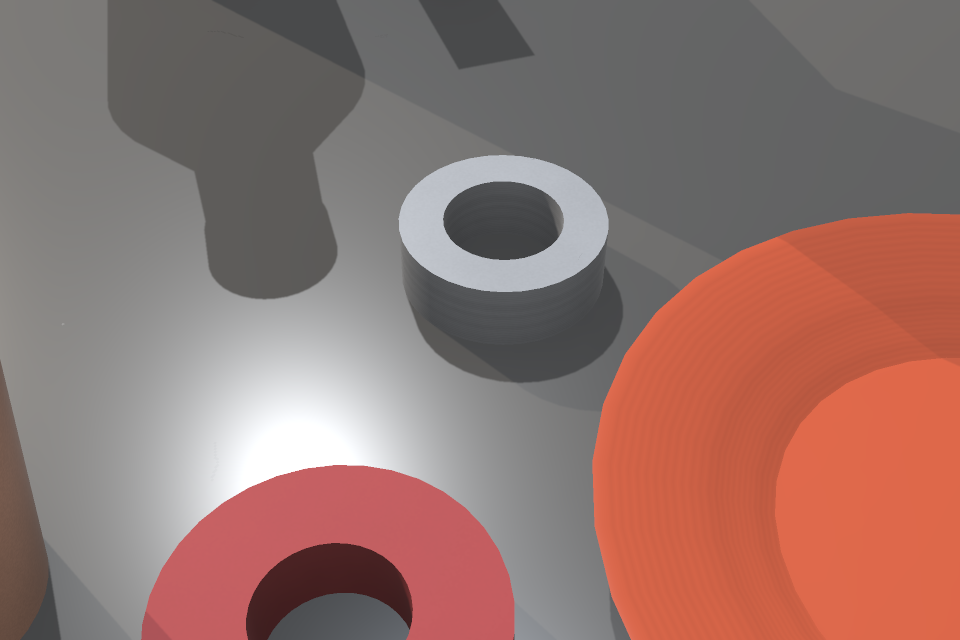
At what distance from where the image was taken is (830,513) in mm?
253

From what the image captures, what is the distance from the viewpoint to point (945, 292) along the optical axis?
29.3cm

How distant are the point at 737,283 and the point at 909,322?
0.045 meters

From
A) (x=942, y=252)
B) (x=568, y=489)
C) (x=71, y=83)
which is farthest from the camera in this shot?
(x=71, y=83)

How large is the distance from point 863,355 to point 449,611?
130mm

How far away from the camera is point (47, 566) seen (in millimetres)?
247

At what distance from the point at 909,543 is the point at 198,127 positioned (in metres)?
0.242

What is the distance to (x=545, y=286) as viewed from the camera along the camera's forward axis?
28.3 centimetres

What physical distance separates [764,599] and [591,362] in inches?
3.12

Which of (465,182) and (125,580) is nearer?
(125,580)

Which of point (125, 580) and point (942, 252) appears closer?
point (125, 580)

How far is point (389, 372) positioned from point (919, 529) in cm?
13.0

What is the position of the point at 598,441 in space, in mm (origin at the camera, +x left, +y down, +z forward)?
(-26, 27, 252)

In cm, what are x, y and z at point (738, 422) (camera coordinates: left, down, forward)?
(-6.0, 2.4, 26.5)

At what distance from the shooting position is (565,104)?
37.0cm

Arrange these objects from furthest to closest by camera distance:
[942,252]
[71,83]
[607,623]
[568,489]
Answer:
[71,83]
[942,252]
[568,489]
[607,623]

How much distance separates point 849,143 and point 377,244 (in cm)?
15.2

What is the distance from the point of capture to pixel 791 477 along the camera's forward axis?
26.0cm

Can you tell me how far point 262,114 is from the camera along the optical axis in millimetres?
366

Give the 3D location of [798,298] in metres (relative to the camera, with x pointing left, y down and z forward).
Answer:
(-0.081, -0.005, 0.289)

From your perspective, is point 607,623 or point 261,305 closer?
point 607,623

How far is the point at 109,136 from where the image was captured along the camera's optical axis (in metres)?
0.358

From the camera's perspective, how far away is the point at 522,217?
1.050 feet
